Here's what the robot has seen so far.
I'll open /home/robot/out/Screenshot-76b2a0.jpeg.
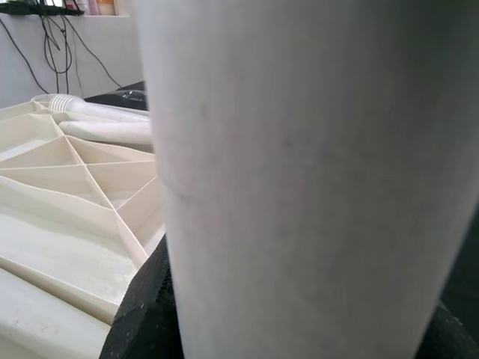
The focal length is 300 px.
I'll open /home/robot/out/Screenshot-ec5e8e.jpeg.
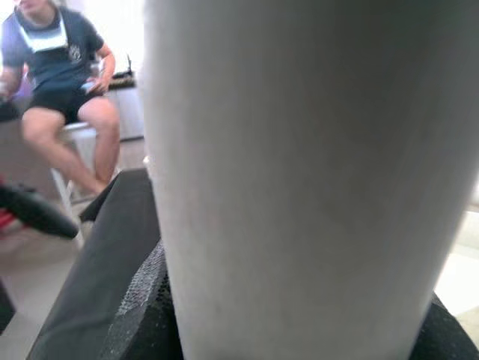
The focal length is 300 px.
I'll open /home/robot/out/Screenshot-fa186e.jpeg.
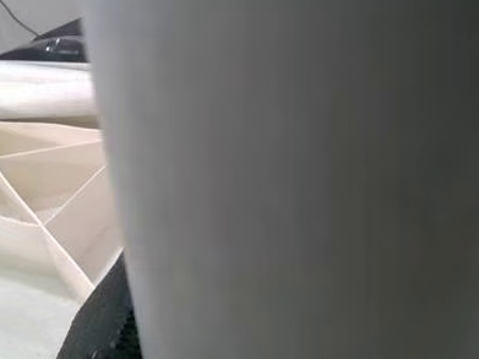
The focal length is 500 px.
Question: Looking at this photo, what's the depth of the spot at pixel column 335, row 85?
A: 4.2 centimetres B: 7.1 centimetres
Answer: A: 4.2 centimetres

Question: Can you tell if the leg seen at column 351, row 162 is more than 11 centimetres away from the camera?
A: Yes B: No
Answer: B: No

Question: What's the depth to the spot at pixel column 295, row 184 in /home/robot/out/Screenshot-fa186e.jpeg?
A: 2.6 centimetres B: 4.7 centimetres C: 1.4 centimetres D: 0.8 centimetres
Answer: B: 4.7 centimetres

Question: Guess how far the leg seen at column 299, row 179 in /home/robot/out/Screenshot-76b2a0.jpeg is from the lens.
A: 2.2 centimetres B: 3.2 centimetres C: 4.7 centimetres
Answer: C: 4.7 centimetres

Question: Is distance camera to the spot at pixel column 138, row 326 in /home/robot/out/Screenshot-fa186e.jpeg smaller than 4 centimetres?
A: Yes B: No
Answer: B: No

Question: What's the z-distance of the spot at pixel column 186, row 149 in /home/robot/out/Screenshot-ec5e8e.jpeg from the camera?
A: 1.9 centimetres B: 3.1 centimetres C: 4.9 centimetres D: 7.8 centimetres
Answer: C: 4.9 centimetres

